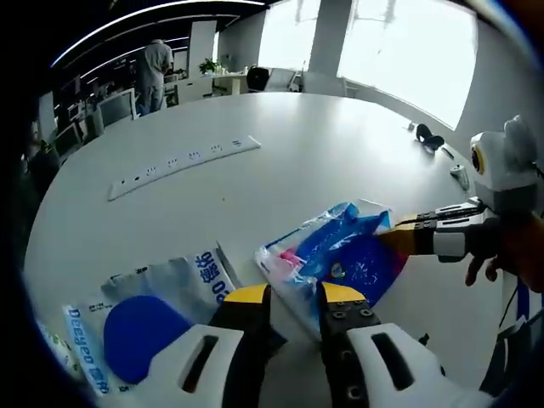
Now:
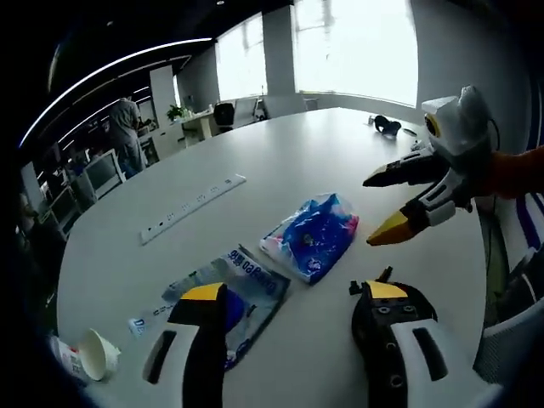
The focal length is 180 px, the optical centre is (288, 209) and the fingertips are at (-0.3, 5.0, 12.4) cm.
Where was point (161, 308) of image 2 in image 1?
[99, 304]
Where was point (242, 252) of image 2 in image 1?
[219, 261]
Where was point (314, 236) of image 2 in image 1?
[347, 269]
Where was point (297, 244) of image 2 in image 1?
[323, 278]
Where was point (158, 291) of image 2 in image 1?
[99, 279]
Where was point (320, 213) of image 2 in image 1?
[361, 234]
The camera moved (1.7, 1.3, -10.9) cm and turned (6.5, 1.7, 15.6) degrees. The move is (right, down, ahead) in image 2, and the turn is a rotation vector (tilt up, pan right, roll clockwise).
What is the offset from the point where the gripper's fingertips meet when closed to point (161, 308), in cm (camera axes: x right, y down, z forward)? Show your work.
In image 1: (99, 304)
Lens distortion: too large to triangulate
Depth by eye ≈ 16.8 cm
Right of the camera ≈ -16.8 cm
Down from the camera ≈ 13.1 cm
Offset = (right, down, depth) − fingertips = (-16.8, 13.1, 16.8) − (-0.3, 5.0, 12.4) = (-16.5, 8.1, 4.4) cm
Would closing now pinch that exact spot? no
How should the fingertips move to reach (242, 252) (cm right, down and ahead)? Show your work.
In image 1: (219, 261)
Lens distortion: small
Corrected for the turn = (219, 261) rotated by (-6.5, -1.7, -15.6) degrees = (230, 303)
Shift in y = 303 − 252 = 51 px
Pixels from centre = 303 − 209 = 94 px
Depth = (focal length × move down − pixels from centre × move ahead) / shift = (180 × 1.3 − 94 × (-10.9)) / 51 = (234 − (-1024.6)) / 51 = 1258.6 / 51 = 24.7 cm
Right of the camera ≈ -6.5 cm
Down from the camera ≈ 6.3 cm
Offset = (right, down, depth) − fingertips = (-6.5, 6.3, 24.7) − (-0.3, 5.0, 12.4) = (-6.2, 1.3, 12.3) cm
Would closing now pinch that exact spot? no
